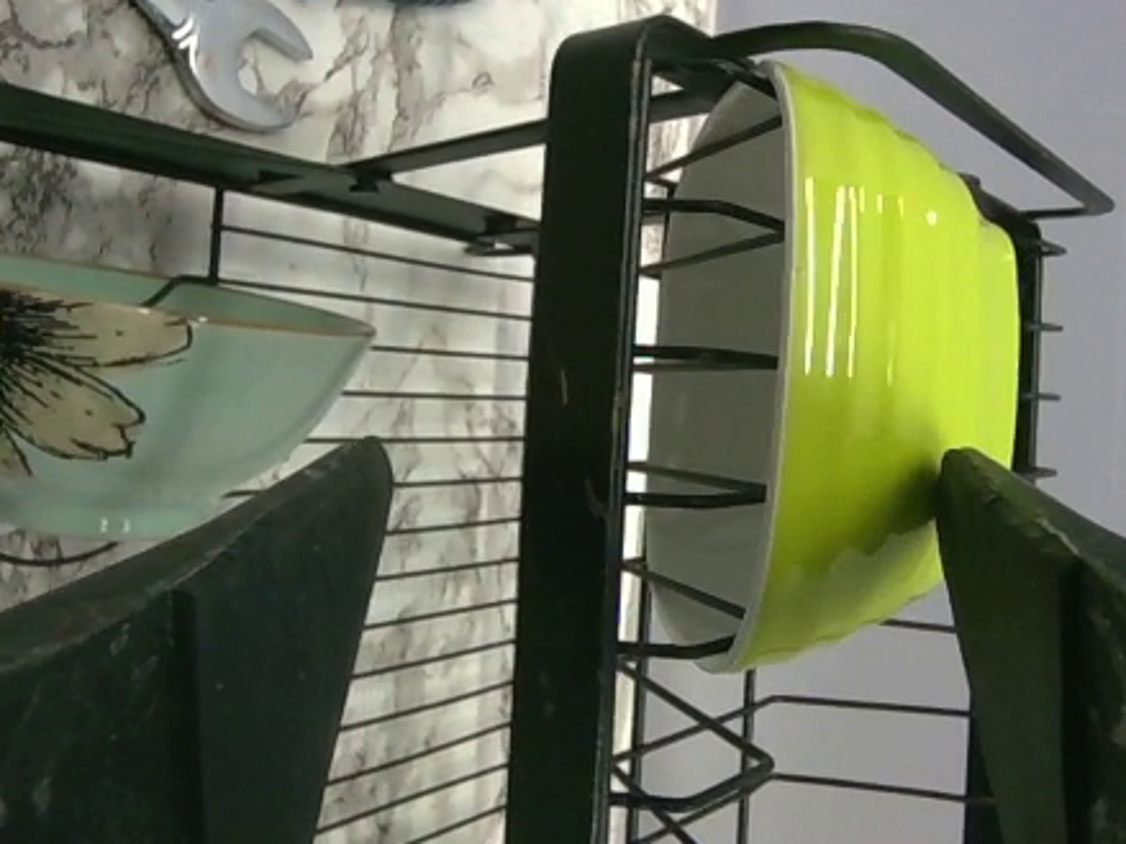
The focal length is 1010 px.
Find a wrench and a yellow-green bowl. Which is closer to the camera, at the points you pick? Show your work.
Wrench: at (206, 29), depth ≈ 34.5 cm
Yellow-green bowl: at (883, 298), depth ≈ 14.4 cm
Comparison: 14.4 < 34.5
Closer to the camera: yellow-green bowl
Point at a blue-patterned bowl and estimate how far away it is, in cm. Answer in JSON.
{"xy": [114, 398], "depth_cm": 22.0}
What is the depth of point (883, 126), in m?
0.161
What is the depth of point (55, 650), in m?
0.078
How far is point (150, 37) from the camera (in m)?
0.337
